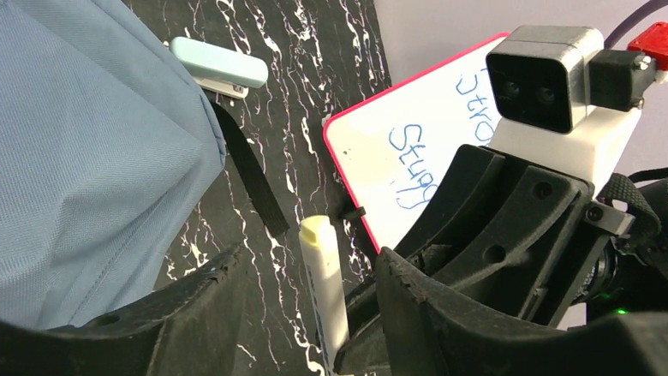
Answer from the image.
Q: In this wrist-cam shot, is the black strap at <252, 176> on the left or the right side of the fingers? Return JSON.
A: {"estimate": "left"}
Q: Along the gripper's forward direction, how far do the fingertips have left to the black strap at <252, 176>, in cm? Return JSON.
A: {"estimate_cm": 22.9}
